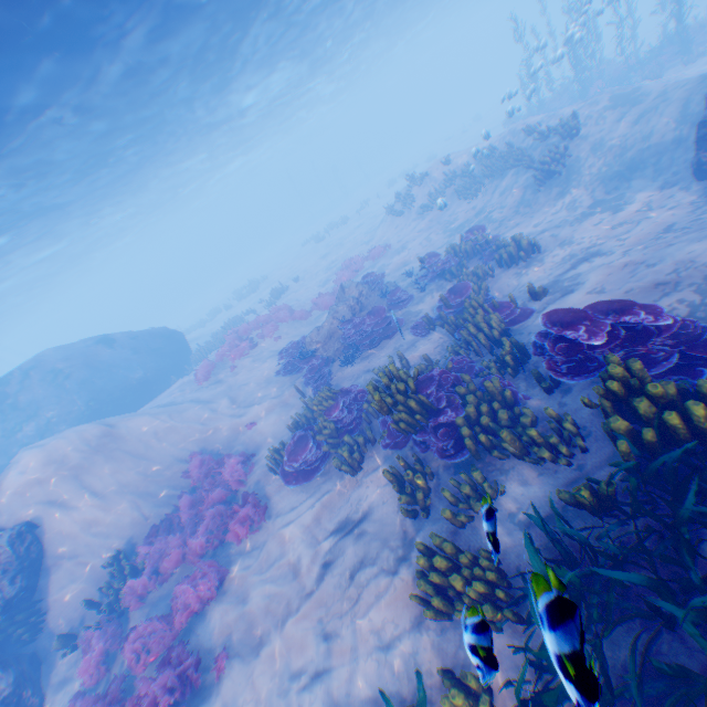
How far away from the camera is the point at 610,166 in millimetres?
12812

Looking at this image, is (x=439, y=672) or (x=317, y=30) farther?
(x=317, y=30)

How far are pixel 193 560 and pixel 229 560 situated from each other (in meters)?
1.41

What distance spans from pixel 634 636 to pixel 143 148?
29453 millimetres

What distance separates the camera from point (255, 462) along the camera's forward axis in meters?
11.5

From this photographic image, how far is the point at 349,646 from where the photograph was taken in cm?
572

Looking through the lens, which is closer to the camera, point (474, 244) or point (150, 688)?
point (150, 688)

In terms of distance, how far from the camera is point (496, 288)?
11.5 m

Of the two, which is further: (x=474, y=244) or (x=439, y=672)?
(x=474, y=244)

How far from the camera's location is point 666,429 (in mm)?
4031

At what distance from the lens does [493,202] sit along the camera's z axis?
17.3 m

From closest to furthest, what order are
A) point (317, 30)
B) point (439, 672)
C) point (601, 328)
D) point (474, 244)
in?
point (439, 672)
point (601, 328)
point (474, 244)
point (317, 30)

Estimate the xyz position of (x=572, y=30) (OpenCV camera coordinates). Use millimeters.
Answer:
(11030, -16253, 17781)

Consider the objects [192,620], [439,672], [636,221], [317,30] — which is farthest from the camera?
[317,30]

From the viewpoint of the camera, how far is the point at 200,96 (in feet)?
68.2

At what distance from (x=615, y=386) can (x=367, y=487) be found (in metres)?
5.35

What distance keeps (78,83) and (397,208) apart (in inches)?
692

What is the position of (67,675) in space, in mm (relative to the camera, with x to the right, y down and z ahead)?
(-7005, 7900, 8672)

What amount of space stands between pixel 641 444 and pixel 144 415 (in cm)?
1466

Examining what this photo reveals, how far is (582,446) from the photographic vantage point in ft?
16.5

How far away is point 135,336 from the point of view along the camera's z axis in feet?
73.5

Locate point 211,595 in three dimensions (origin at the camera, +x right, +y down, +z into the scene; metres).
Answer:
(-3.25, 5.56, 8.10)

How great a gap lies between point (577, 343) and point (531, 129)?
632 inches
